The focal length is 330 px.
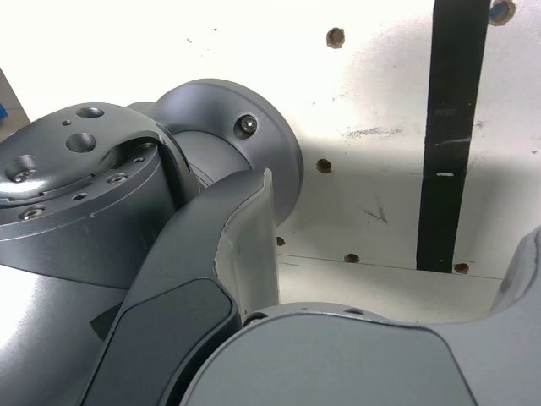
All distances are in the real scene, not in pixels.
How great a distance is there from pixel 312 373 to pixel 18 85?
0.285m

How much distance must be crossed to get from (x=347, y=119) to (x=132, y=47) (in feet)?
0.424

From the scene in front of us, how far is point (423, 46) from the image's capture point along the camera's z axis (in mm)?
141

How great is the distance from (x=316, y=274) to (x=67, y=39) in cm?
22.3

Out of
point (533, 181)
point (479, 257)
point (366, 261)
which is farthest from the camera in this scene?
point (366, 261)

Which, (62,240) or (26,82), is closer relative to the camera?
(62,240)

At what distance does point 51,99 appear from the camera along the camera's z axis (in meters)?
0.232

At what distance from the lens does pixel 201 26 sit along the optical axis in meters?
0.169

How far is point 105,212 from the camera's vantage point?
0.090 metres

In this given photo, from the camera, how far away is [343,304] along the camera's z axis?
0.816ft

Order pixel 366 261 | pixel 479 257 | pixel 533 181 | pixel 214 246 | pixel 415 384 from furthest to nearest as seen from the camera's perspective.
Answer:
1. pixel 366 261
2. pixel 479 257
3. pixel 533 181
4. pixel 214 246
5. pixel 415 384

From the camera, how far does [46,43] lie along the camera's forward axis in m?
0.207

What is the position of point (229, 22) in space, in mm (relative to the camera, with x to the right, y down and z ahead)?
(-19, -90, 163)

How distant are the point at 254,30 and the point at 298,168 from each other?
0.075m

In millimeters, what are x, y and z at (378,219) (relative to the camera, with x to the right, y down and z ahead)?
(66, 10, 197)

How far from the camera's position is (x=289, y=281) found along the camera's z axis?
255mm

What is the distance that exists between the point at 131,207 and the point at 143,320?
0.037 m

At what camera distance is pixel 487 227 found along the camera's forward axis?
0.176 meters

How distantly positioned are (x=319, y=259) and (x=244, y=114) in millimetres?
114

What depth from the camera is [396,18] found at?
0.456 ft

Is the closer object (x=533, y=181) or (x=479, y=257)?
(x=533, y=181)

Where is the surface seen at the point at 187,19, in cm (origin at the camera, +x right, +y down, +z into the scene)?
(-4.2, -9.5, 16.9)

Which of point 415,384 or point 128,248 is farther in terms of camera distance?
point 128,248
